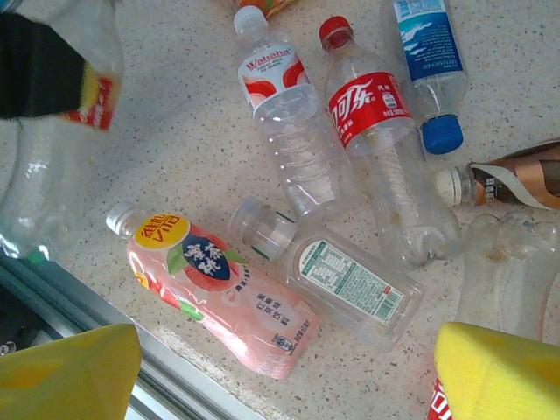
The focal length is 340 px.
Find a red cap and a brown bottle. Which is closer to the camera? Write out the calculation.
Red cap: pixel (333, 24), depth ≈ 31.8 cm
Brown bottle: pixel (523, 177), depth ≈ 26.2 cm
Comparison: 26.2 < 31.8
Answer: brown bottle
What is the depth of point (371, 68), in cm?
28.5
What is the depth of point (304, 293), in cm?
26.4
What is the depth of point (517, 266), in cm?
28.4
